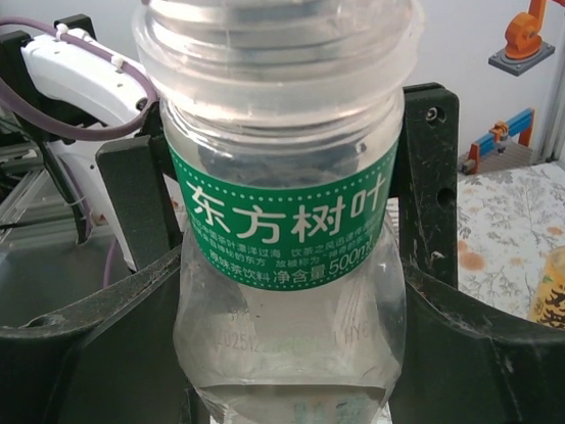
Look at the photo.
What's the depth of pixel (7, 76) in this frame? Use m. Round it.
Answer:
0.39 meters.
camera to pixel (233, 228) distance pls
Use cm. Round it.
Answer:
8 centimeters.
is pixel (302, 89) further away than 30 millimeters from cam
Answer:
Yes.
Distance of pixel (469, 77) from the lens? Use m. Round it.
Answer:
0.76 meters.
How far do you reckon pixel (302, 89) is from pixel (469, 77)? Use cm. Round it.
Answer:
82 centimeters.
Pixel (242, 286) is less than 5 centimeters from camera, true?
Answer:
No.
